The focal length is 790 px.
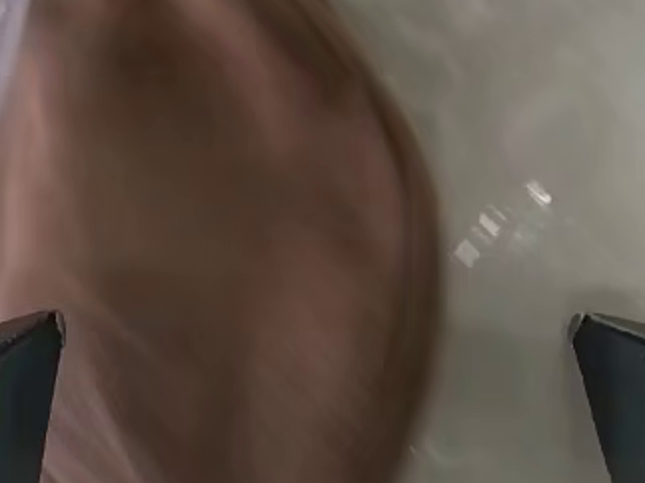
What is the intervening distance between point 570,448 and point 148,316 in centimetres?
5.9

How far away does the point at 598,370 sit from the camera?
0.097 m

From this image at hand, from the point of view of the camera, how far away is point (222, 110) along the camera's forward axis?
0.109 meters

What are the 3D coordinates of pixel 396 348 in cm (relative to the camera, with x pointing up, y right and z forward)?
(-1.4, 1.0, 10.4)

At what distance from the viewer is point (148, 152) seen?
11.2 centimetres

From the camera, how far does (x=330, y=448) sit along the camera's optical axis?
0.335 ft

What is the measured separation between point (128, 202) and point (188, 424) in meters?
0.033

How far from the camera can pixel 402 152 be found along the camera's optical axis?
106 mm

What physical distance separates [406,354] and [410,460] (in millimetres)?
15

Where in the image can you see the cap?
(214, 322)

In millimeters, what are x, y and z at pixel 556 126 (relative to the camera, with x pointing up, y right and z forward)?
(15, 31, 108)

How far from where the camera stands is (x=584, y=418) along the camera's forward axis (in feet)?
0.344

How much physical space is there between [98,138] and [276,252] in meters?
0.033

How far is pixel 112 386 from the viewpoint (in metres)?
0.108

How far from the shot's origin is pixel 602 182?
0.106 m
